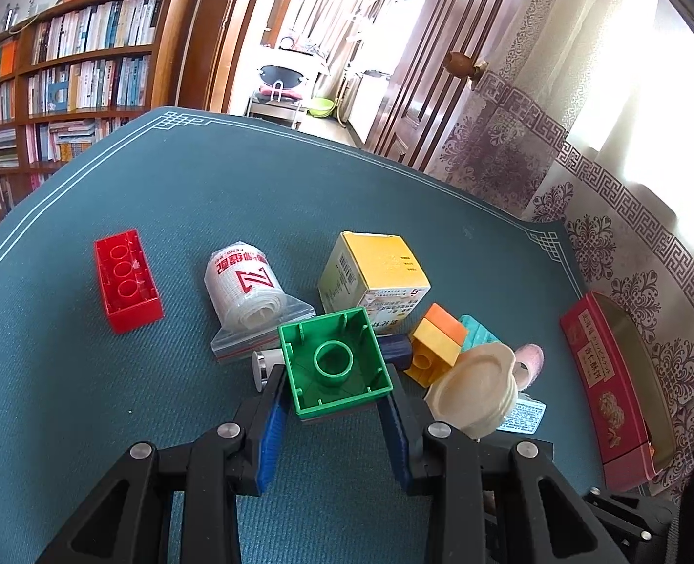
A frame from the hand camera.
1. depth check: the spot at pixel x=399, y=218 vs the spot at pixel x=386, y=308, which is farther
spot at pixel x=399, y=218
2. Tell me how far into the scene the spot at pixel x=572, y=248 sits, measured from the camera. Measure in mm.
457
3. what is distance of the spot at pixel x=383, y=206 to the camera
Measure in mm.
325
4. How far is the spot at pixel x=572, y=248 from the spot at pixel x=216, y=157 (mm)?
603
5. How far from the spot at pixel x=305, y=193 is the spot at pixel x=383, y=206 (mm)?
88
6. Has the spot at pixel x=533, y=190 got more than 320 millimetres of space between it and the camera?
yep
